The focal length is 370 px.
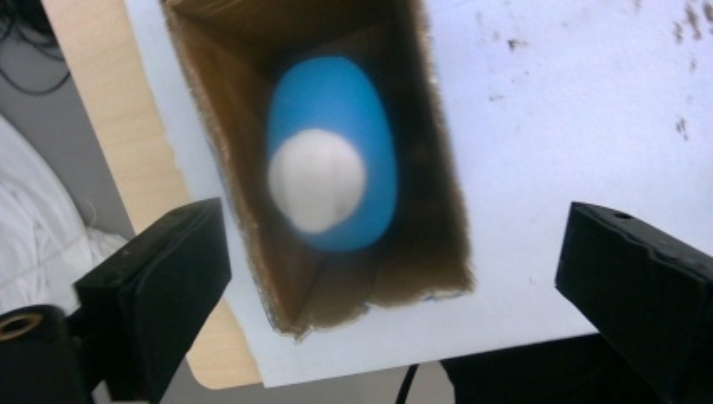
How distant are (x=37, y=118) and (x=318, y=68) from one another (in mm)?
1331

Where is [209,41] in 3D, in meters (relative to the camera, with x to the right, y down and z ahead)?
(-0.069, -0.075, 0.169)

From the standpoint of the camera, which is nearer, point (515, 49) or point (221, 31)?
point (221, 31)

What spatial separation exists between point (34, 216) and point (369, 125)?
4.388ft

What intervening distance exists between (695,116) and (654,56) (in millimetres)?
57

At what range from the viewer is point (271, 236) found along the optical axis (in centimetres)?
18.7

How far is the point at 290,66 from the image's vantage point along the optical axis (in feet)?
0.93

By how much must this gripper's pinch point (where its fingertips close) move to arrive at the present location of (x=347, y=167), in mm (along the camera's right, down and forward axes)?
(-13, -19, 8)

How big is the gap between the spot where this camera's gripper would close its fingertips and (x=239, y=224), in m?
0.09

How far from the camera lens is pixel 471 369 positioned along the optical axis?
46.2cm

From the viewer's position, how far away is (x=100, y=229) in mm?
1130

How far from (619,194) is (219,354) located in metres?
0.40

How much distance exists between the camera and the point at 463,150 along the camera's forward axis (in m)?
0.30

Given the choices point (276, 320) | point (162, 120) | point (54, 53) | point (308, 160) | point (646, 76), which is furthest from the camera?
point (54, 53)

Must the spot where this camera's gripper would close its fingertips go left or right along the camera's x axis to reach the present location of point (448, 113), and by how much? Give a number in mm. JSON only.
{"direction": "right", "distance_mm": 65}

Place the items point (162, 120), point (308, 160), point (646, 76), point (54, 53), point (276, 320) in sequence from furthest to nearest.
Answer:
1. point (54, 53)
2. point (162, 120)
3. point (646, 76)
4. point (276, 320)
5. point (308, 160)

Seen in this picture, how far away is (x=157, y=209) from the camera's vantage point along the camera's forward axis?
0.37 metres

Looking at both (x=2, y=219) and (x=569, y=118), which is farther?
(x=2, y=219)

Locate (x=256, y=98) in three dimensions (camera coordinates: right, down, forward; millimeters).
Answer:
(-58, -60, 210)

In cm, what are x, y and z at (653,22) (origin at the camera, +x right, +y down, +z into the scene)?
(21.9, -13.2, 26.7)

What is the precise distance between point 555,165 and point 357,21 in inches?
7.61

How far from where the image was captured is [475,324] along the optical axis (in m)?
0.33

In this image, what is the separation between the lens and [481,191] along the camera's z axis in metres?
0.31

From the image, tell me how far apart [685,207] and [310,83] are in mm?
322

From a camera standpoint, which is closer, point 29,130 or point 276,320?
point 276,320

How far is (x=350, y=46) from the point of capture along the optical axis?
28.9 cm

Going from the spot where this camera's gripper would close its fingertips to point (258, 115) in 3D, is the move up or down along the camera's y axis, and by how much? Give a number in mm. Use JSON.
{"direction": "up", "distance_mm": 57}
